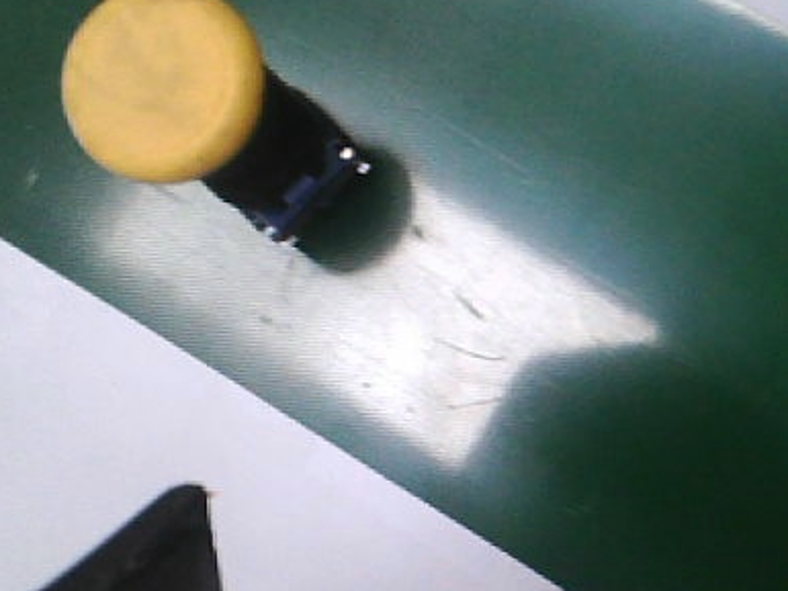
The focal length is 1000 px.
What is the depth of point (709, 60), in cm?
25.1
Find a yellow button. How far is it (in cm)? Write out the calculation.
Location: (164, 60)
Opposite edges: (62, 81), (263, 81)
Size in pixels = 263 - 62 = 201 px
True size ≈ 3.5 cm
Distance from the camera = focal length · true size / size in pixels = 1000 · 3.5 / 201 = 17.4 cm
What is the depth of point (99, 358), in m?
0.317
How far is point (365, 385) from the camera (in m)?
0.250
